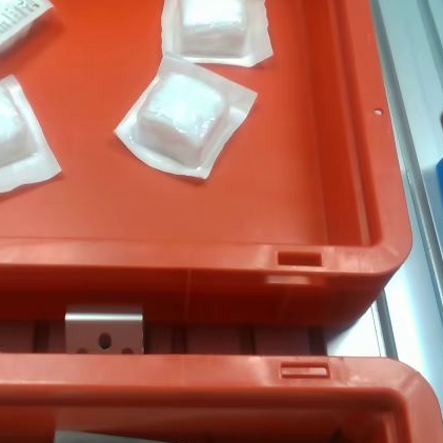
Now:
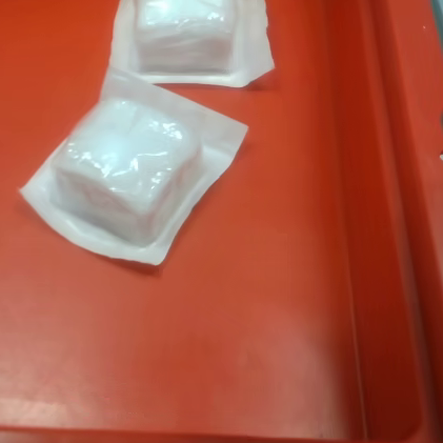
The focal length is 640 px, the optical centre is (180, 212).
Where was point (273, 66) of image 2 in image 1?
[272, 53]
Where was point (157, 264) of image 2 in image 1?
[205, 178]
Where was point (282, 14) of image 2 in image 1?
[275, 15]
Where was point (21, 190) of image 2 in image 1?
[115, 132]
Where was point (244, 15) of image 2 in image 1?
[252, 17]
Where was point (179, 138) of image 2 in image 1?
[218, 100]
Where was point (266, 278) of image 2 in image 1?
[271, 187]
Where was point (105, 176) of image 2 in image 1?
[175, 123]
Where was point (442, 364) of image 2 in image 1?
[372, 214]
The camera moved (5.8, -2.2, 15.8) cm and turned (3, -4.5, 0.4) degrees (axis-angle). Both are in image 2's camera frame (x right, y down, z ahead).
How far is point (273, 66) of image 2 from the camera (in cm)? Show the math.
In image 1: (272, 53)
Lens distortion: small
Corrected for the turn = (272, 53) rotated by (-3, 4.5, -0.4) degrees = (322, 85)
Shift in x = 322 - 273 = 49 px
Pixels from centre = 322 - 180 = 142 px
Depth = (focal length * move right - pixels from centre * move ahead) / shift = (640 * 5.8 - 142 * 15.8) / 49 = (3712 - 2243.6) / 49 = 1468.4 / 49 = 30.0 cm
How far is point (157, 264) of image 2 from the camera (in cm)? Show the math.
In image 1: (205, 178)
Lens distortion: small
Corrected for the turn = (205, 178) rotated by (-3, 4.5, -0.4) degrees = (255, 211)
Shift in x = 255 - 157 = 98 px
Pixels from centre = 255 - 180 = 75 px
Depth = (focal length * move right - pixels from centre * move ahead) / shift = (640 * 5.8 - 75 * 15.8) / 98 = (3712 - 1185) / 98 = 2527 / 98 = 25.8 cm
